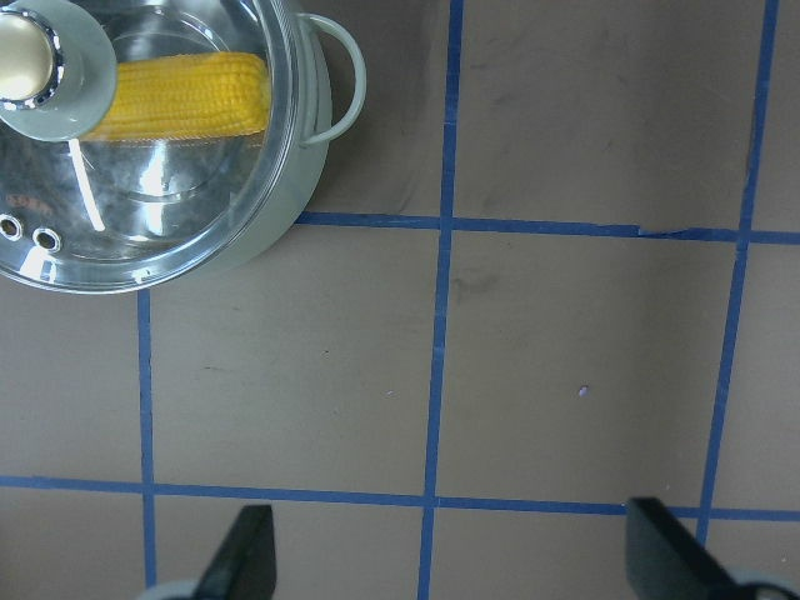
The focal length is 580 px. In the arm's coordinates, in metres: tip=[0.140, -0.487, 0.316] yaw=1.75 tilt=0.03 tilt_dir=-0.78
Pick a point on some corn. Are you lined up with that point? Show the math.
Corn: at (193, 96)
Where the gripper would land: (427, 329)
Error right in the picture ≈ -0.144 m
Error up in the picture ≈ 0.162 m
Picture right, in the arm's axes = (cos(yaw), sin(yaw)) = (cos(1.75), sin(1.75)) = (-0.178, 0.984)
Picture up, in the arm's axes = (-sin(yaw), cos(yaw)) = (-0.984, -0.178)
Move = error right · picture right + error up · picture up = -0.144 · (-0.178, 0.984) + 0.162 · (-0.984, -0.178) = (-0.134, -0.171) m
New position = tip + move = (0.140, -0.487) + (-0.134, -0.171) = (0.006, -0.658) m
Length of the move = √((-0.134)² + (-0.171)²) = 0.217 m
Lined up (within 0.02 m)? 0.217 ≥ 0.02, so no
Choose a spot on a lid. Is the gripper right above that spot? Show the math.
Lid: at (104, 218)
Where the gripper would land: (427, 329)
Error right in the picture ≈ -0.217 m
Error up in the picture ≈ 0.090 m
Picture right, in the arm's axes = (cos(yaw), sin(yaw)) = (cos(1.75), sin(1.75)) = (-0.178, 0.984)
Picture up, in the arm's axes = (-sin(yaw), cos(yaw)) = (-0.984, -0.178)
Move = error right · picture right + error up · picture up = -0.217 · (-0.178, 0.984) + 0.090 · (-0.984, -0.178) = (-0.050, -0.230) m
New position = tip + move = (0.140, -0.487) + (-0.050, -0.230) = (0.090, -0.717) m
Length of the move = √((-0.050)² + (-0.230)²) = 0.235 m
Lined up (within 0.02 m)? 0.235 ≥ 0.02, so no
